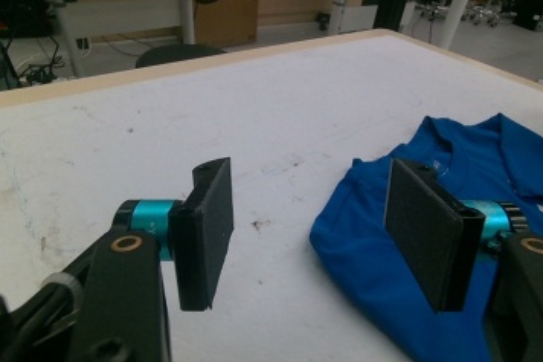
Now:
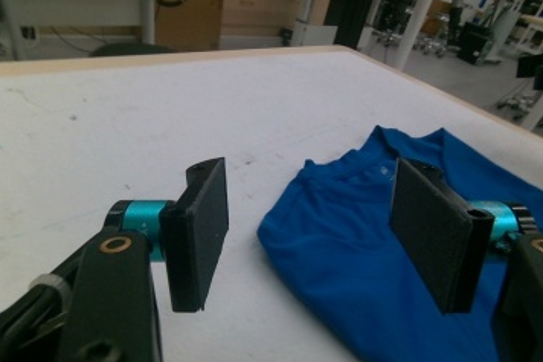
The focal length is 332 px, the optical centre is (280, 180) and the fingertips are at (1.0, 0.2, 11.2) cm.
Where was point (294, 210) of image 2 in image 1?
[345, 213]
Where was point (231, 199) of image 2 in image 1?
[279, 202]
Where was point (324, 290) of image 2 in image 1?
[380, 296]
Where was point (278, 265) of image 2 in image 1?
[332, 270]
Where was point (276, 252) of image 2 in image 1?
[329, 257]
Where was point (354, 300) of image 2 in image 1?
[412, 305]
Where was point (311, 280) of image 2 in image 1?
[367, 286]
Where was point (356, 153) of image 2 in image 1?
[404, 147]
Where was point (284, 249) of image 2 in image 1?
[337, 254]
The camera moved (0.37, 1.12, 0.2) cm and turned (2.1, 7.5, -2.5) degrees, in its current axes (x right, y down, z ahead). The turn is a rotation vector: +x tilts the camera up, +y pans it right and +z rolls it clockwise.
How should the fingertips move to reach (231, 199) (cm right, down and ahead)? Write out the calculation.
Match in image 1: (279, 202)
Lens distortion: small
With the camera's turn undone = (279, 202) rotated by (-2.1, -7.5, 2.5) degrees = (234, 214)
Parallax in y = 214 - 199 = 15 px
Pixels from centre = 214 - 180 = 34 px
Depth = (focal length * move down - pixels from centre * move ahead) / parallax = (332 * 1.12 - 34 * 0.2) / 15 = (371.84 - 6.8) / 15 = 365.04 / 15 = 24.3 cm
Right of the camera = (x - centre x) * depth / focal length = (231 - 280) * 24.3 / 332 = -3.6 cm
Down from the camera = (y - centre y) * depth / focal length = (199 - 180) * 24.3 / 332 = 1.4 cm
Offset = (right, down, depth) - fingertips = (-3.6, 1.4, 24.3) - (1.0, 0.2, 11.2) = (-4.6, 1.2, 13.1) cm
Between the fingers? no
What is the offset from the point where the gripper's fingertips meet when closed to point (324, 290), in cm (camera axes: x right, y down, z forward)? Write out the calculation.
Match in image 1: (380, 296)
Lens distortion: small
With the camera's turn undone = (380, 296) rotated by (-2.1, -7.5, 2.5) degrees = (330, 309)
Parallax in y = 309 - 290 = 19 px
Pixels from centre = 309 - 180 = 129 px
Depth = (focal length * move down - pixels from centre * move ahead) / parallax = (332 * 1.12 - 129 * 0.2) / 19 = (371.84 - 25.8) / 19 = 346.04 / 19 = 18.2 cm
Right of the camera = (x - centre x) * depth / focal length = (324 - 280) * 18.2 / 332 = 2.4 cm
Down from the camera = (y - centre y) * depth / focal length = (290 - 180) * 18.2 / 332 = 6.0 cm
Offset = (right, down, depth) - fingertips = (2.4, 6.0, 18.2) - (1.0, 0.2, 11.2) = (1.4, 5.8, 7.0) cm
Between the fingers? no
